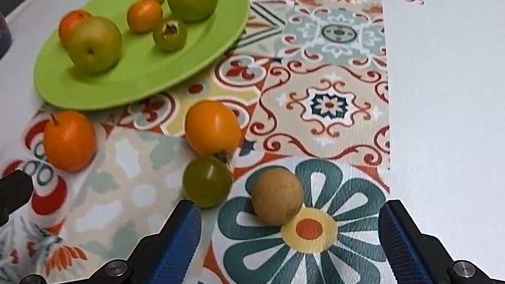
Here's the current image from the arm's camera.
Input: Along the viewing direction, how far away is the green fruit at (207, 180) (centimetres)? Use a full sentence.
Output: The distance from the camera to the green fruit at (207, 180) comes out to 15.9 centimetres.
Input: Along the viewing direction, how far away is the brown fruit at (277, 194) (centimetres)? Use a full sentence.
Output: The distance from the camera to the brown fruit at (277, 194) comes out to 15.3 centimetres.
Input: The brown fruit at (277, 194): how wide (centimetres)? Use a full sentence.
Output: A gripper closing on the brown fruit at (277, 194) needs an opening of about 2.7 centimetres.
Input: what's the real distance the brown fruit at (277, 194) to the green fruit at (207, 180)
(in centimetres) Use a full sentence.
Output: The direct distance between the brown fruit at (277, 194) and the green fruit at (207, 180) works out to 3.7 centimetres.
